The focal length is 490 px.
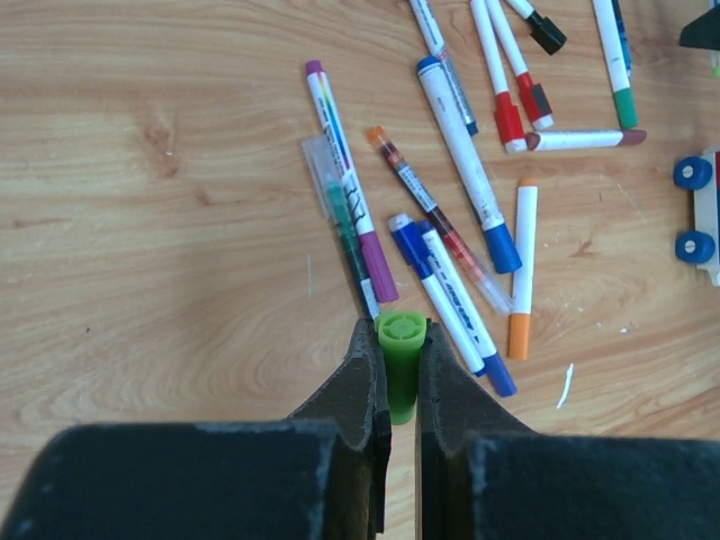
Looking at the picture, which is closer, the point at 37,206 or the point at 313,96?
the point at 37,206

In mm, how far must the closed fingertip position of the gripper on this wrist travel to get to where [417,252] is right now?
138

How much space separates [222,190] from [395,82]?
127 mm

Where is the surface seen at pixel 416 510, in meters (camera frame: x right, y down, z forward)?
(0.007, 0.030, 0.060)

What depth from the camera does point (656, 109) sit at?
390 mm

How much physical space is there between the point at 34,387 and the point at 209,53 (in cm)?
18.0

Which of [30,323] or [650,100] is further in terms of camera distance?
[650,100]

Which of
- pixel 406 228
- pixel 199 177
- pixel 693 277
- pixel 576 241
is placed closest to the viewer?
pixel 199 177

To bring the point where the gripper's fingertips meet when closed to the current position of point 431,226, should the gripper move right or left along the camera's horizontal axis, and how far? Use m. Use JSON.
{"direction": "right", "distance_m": 0.029}

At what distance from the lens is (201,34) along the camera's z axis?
0.860ft

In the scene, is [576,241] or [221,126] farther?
[576,241]

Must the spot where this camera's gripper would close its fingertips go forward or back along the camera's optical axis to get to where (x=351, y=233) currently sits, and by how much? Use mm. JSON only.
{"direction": "forward", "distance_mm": 124}

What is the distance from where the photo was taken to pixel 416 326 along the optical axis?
12.7 centimetres

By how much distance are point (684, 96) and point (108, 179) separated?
17.92 inches

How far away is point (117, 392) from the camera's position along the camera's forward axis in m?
0.232

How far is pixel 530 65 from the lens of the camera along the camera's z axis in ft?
1.124

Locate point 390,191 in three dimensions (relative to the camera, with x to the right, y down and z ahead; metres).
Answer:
(0.019, -0.047, 0.292)

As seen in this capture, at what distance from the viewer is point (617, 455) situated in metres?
0.032

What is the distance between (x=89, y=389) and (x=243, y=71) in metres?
0.175

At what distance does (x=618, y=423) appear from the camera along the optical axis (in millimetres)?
339

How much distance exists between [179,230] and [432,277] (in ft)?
0.454

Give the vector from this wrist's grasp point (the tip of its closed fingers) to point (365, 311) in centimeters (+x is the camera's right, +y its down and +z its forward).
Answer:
(-1.1, 0.4, 12.5)

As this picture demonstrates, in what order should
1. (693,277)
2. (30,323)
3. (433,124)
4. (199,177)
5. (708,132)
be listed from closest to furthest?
(30,323) → (199,177) → (433,124) → (693,277) → (708,132)

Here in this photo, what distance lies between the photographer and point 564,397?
1.060ft

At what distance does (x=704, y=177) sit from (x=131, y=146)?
411 mm

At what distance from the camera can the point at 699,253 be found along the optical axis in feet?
1.186

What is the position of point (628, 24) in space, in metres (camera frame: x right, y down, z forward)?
(0.227, -0.208, 0.388)
